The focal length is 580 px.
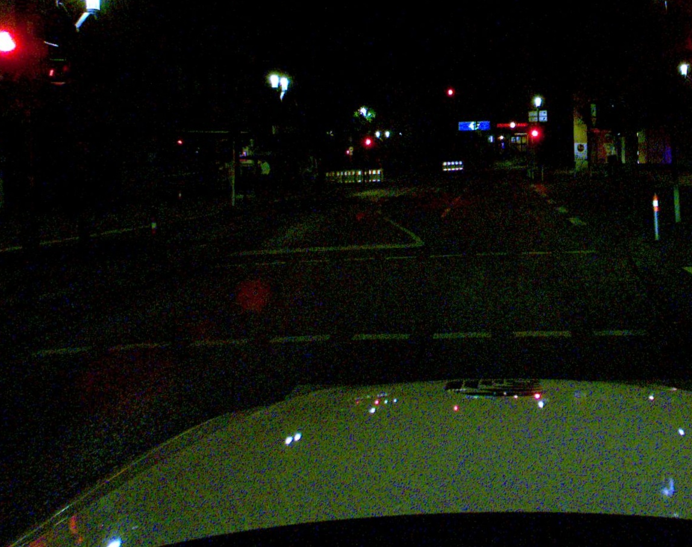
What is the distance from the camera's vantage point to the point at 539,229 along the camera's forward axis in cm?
1140

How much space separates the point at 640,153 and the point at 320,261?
3979cm

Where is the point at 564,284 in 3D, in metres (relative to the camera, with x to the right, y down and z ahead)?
(2.58, 0.18, 6.69)

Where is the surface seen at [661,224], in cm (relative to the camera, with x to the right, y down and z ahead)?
(612, -80, 1040)

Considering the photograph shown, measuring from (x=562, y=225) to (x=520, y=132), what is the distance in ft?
168

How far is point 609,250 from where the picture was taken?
855cm

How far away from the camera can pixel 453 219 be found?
14.7 metres

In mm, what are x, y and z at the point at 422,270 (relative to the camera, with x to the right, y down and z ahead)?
(1070, -11, 8014)

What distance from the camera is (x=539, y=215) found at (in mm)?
14093

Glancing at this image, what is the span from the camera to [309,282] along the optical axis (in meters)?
7.92

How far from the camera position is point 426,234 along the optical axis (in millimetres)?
11925

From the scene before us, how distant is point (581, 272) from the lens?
721cm

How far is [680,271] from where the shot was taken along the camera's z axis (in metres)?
6.54

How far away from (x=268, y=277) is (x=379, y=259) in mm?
1648

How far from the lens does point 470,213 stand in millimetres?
15724

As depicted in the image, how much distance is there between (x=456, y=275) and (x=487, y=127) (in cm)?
5517
